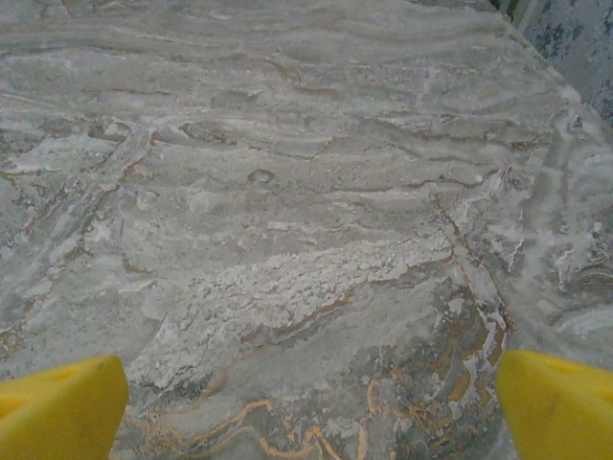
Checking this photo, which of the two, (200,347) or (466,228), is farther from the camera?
(466,228)

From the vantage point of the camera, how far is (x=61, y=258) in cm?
17.5

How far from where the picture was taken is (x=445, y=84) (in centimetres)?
27.2

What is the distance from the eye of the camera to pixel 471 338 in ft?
0.512

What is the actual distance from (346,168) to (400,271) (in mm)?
72

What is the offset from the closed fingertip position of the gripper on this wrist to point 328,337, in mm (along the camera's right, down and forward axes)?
(7, 9, 62)

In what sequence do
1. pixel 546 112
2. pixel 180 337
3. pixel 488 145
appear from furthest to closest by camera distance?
pixel 546 112
pixel 488 145
pixel 180 337

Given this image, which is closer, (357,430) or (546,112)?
(357,430)

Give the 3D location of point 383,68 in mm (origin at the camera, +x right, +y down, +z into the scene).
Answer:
(58, -123, 283)

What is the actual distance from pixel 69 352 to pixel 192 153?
122 millimetres

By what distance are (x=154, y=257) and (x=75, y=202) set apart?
6.1cm

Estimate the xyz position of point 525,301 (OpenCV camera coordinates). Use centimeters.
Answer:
(9.8, 3.2, 16.7)

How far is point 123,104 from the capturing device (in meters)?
0.249

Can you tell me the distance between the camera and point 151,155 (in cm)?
21.9

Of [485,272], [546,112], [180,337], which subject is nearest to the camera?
[180,337]

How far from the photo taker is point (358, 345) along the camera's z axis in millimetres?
154

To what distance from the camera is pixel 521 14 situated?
16.05 inches

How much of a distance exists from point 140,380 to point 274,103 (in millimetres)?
186

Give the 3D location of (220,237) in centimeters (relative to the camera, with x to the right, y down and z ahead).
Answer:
(-4.3, 0.3, 18.5)

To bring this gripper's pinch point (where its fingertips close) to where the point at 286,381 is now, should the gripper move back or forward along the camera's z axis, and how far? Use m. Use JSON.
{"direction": "forward", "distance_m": 0.051}

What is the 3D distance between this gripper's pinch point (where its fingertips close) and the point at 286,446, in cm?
5.6

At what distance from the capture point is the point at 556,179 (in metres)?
0.215

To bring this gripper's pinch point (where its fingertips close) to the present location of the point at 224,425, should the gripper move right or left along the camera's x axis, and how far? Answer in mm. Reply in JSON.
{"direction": "left", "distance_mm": 31}

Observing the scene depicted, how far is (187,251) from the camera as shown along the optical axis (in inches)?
7.05

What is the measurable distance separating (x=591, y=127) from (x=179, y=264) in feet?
0.890

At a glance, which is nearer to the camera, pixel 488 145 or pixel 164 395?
pixel 164 395

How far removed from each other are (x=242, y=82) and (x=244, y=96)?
0.055 feet
